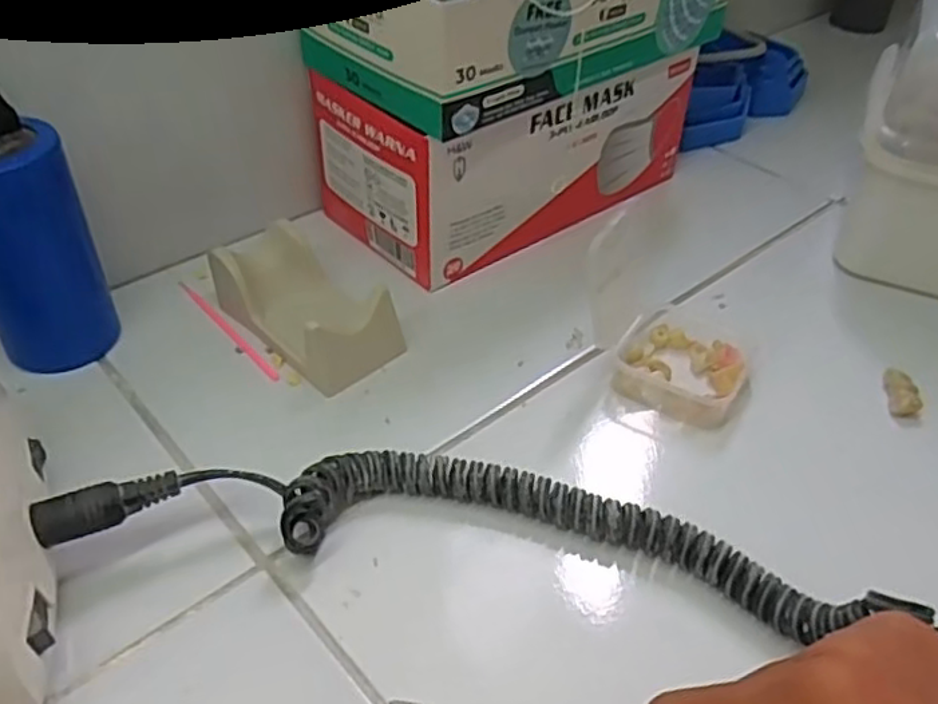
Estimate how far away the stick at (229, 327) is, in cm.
39.1
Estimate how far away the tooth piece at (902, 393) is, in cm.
36.6
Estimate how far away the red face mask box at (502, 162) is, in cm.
45.8
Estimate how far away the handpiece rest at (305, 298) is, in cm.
37.6
